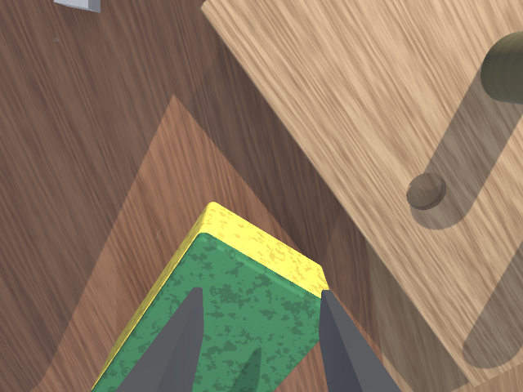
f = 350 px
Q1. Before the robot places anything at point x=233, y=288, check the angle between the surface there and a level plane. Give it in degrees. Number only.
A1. 0

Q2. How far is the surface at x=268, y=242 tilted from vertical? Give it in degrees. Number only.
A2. 0

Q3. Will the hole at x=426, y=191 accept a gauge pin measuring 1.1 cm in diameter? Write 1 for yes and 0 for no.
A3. 1

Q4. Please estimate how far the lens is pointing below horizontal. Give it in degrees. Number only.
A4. 70

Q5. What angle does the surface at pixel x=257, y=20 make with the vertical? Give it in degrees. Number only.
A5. 90

